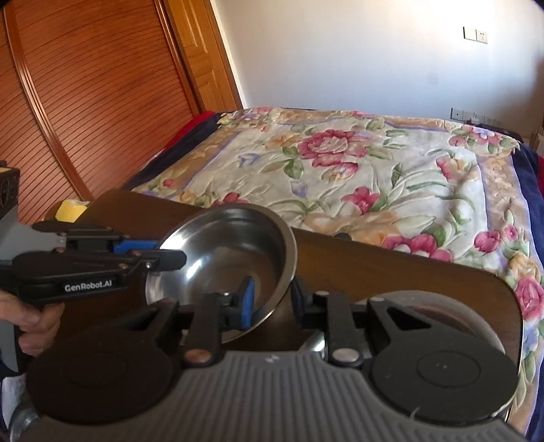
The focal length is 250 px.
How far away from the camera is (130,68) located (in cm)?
79.8

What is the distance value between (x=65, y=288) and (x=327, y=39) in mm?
1930

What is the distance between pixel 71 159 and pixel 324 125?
41.46 inches

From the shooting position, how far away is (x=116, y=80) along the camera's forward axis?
0.769 metres

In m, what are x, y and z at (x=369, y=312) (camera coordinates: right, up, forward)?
(0.035, -0.033, 0.084)

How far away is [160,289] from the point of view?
17.7 centimetres

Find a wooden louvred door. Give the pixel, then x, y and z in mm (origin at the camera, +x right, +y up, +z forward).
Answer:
(85, 101), at (-726, 469, 684)

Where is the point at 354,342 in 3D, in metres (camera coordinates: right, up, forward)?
(0.022, -0.032, 0.060)

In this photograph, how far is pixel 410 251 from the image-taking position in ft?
1.652

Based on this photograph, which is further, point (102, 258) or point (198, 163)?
point (198, 163)

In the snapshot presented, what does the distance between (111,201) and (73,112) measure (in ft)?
2.051

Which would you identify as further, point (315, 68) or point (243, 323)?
point (315, 68)

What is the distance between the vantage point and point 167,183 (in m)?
0.881

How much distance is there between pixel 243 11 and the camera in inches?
57.63

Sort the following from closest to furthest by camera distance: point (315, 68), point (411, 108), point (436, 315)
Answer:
1. point (436, 315)
2. point (411, 108)
3. point (315, 68)

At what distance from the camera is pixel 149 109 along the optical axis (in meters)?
0.957

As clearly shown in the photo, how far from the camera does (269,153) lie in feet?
3.068

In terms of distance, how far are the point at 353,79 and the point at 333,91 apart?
0.649 ft
